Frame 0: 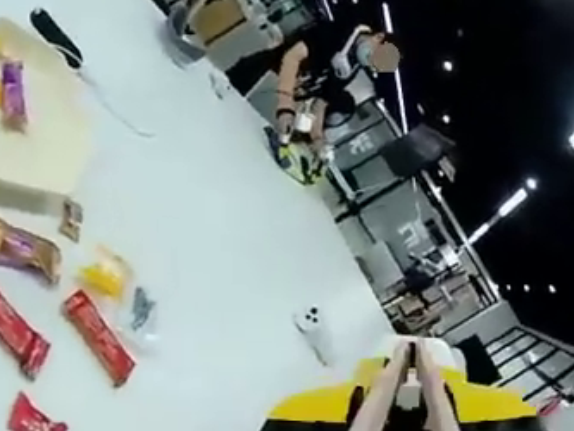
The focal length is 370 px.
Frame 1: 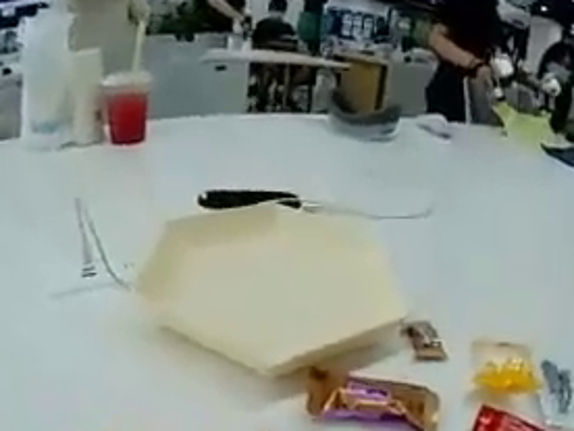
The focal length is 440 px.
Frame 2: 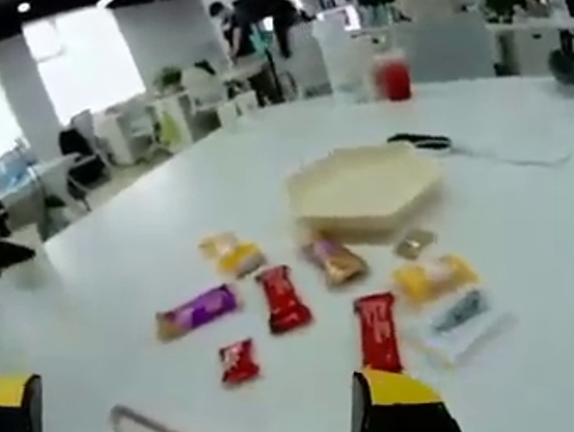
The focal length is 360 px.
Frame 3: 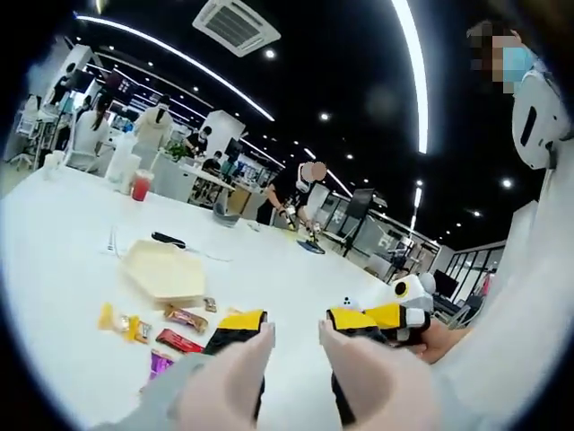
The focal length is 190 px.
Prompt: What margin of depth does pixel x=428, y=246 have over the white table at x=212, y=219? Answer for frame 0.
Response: Roughly 5.06 metres.

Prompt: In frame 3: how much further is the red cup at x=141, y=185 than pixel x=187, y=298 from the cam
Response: 0.28 metres behind.

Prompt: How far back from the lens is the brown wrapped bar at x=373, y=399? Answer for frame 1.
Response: It's roughly 0.24 metres from the lens.

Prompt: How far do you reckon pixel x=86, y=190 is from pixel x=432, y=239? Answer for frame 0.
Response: That's roughly 5.97 metres.

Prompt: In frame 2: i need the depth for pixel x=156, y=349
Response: 0.31 metres, roughly.

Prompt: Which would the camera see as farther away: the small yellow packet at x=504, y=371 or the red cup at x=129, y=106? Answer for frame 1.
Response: The red cup is further away.

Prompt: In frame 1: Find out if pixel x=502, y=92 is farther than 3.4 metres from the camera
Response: No.

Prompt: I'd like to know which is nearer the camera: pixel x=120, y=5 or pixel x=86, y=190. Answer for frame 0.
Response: That would be pixel x=86, y=190.

